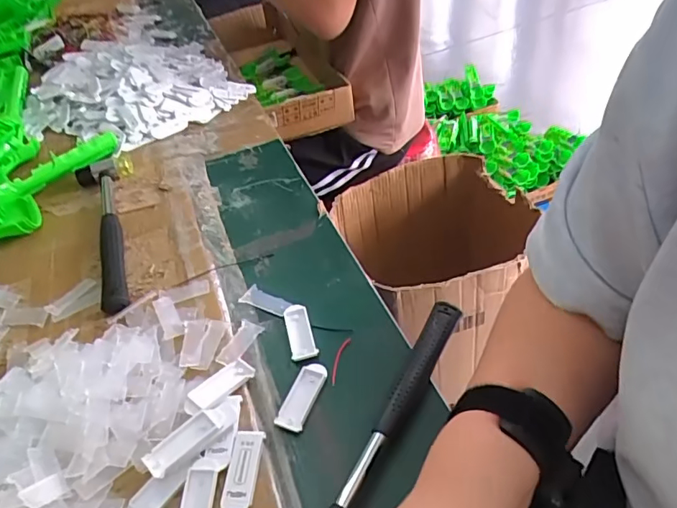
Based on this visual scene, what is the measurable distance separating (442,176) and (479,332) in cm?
33.2

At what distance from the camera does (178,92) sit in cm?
74.0

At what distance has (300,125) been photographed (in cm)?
86.3

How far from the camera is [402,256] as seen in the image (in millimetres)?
1179

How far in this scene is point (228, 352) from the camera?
42.7cm

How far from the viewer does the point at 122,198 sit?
594 mm

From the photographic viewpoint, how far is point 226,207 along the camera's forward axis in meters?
0.583

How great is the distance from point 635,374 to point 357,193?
2.658 feet

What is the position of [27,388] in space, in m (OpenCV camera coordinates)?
(-0.240, 0.104, 0.394)

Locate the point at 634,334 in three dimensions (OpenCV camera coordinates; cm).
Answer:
(14.2, 3.9, 24.6)

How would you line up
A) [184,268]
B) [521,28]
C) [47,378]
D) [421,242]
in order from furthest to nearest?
[521,28], [421,242], [184,268], [47,378]

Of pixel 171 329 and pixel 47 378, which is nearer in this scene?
pixel 47 378

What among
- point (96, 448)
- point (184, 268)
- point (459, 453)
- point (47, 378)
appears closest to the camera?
point (459, 453)

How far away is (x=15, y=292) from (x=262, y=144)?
333 mm

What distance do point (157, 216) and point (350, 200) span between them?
514 millimetres

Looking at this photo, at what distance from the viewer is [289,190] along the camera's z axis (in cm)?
59.4

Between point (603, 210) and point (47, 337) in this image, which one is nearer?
point (603, 210)

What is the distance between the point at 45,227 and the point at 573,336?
1.803 feet

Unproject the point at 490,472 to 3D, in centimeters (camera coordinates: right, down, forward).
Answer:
(7.3, 10.4, 24.4)

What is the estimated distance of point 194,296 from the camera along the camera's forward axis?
476 mm

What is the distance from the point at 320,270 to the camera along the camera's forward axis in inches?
19.45

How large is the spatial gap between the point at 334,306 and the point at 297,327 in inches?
1.59
